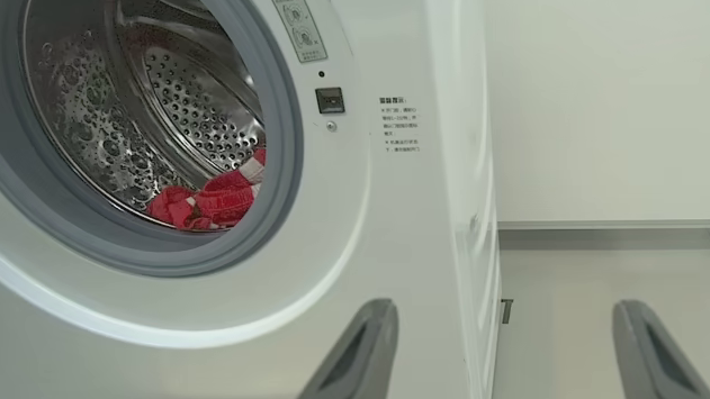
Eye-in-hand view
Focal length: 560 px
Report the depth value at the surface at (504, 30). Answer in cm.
100.7
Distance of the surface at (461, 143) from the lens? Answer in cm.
57.7
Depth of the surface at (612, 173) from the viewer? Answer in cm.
104.2
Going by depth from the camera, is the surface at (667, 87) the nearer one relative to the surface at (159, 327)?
no
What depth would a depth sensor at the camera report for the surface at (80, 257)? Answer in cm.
63.3
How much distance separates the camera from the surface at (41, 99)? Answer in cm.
68.9
